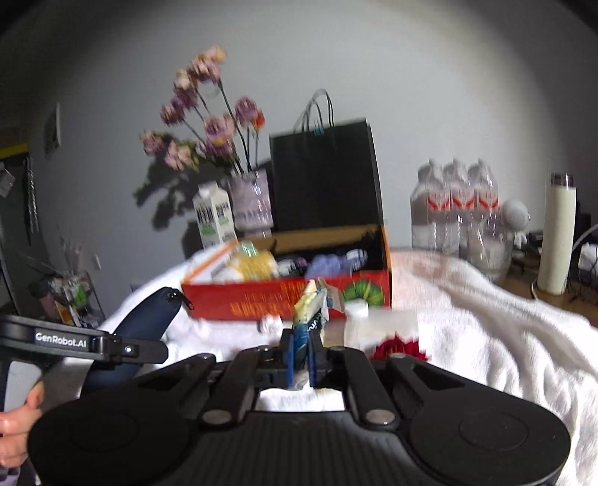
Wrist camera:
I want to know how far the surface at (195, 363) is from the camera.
81mm

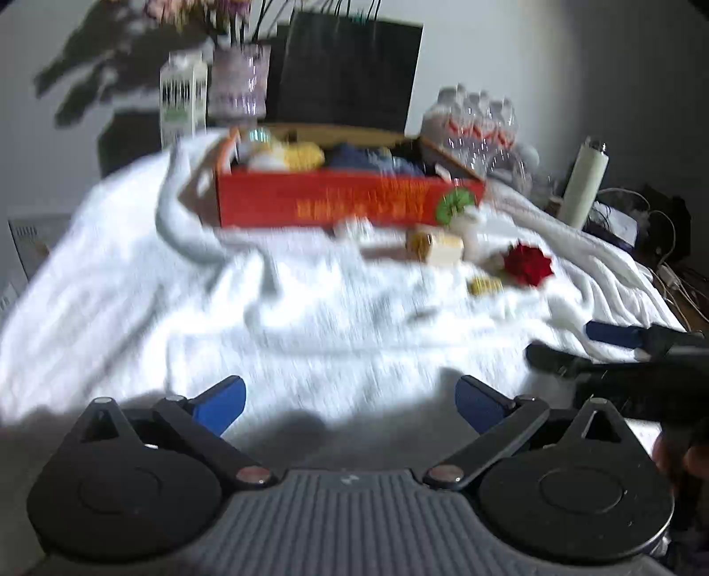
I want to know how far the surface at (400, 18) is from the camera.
515mm

